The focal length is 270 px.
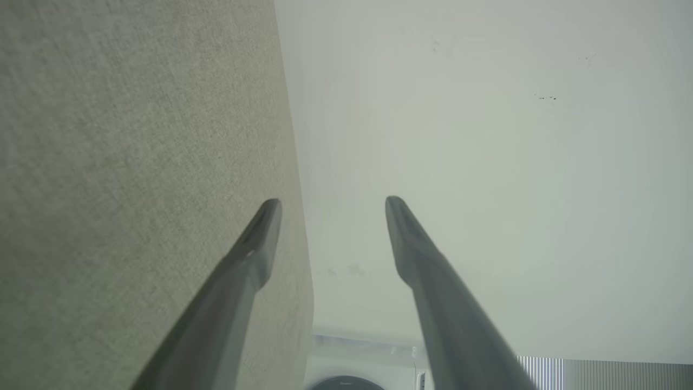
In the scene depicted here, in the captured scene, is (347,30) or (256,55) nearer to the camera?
(256,55)

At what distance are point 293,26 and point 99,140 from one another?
0.514 meters

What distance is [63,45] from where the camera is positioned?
0.089 m

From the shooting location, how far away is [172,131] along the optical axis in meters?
0.141

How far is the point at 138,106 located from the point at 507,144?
69.5cm

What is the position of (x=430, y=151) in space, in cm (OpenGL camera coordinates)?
(20.7, 8.7, -64.9)

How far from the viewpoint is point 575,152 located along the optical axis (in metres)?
0.615

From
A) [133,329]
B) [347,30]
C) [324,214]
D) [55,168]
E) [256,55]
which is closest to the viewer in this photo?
[55,168]

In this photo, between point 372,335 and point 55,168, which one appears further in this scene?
point 372,335

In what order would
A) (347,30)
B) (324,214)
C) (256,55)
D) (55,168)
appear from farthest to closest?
(324,214)
(347,30)
(256,55)
(55,168)

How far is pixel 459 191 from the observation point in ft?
2.314

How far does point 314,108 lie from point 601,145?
0.679 metres

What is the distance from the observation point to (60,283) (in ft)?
0.314

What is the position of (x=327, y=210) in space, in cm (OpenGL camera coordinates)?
(-5.4, -7.1, -78.9)

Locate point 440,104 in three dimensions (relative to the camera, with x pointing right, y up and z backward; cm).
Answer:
(21.0, 18.3, -58.1)

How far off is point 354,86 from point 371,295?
0.766 m

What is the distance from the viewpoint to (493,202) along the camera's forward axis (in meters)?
0.715

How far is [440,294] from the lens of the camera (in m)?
0.065

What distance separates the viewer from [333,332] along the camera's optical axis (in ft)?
3.873

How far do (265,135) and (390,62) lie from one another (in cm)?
38.6

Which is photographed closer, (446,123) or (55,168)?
(55,168)

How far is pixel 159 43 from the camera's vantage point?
0.425 feet

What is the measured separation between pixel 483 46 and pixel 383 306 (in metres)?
0.922
